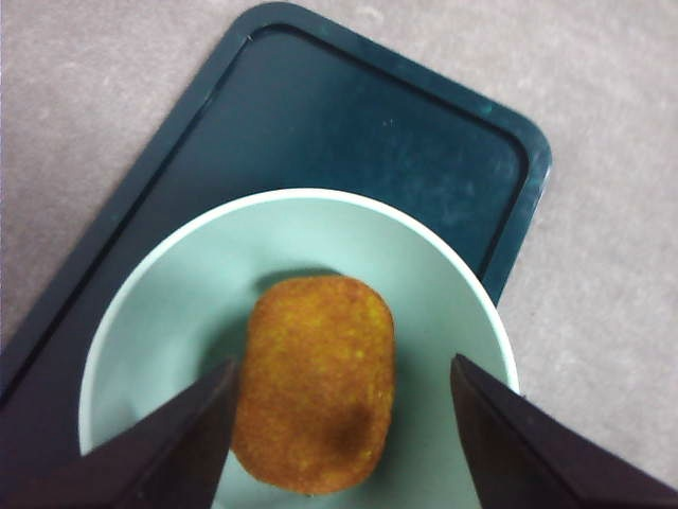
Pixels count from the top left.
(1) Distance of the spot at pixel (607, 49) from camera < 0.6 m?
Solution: yes
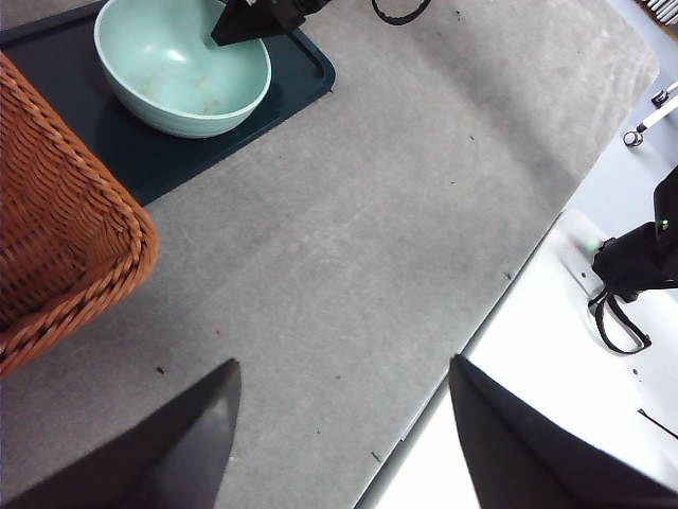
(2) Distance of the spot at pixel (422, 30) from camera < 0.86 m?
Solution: yes
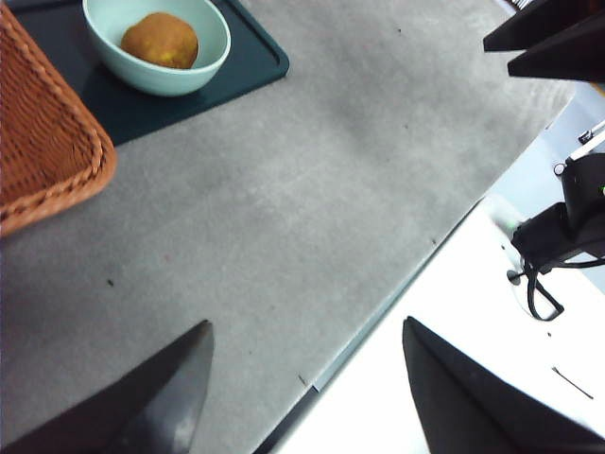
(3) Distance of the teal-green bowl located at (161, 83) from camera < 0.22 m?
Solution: no
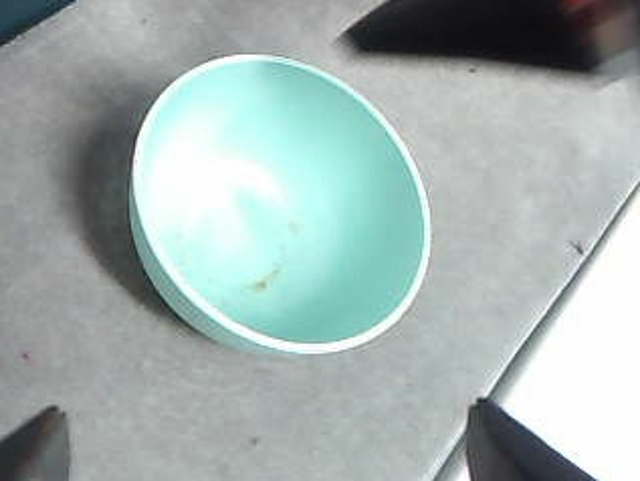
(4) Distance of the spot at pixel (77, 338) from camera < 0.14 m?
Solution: no
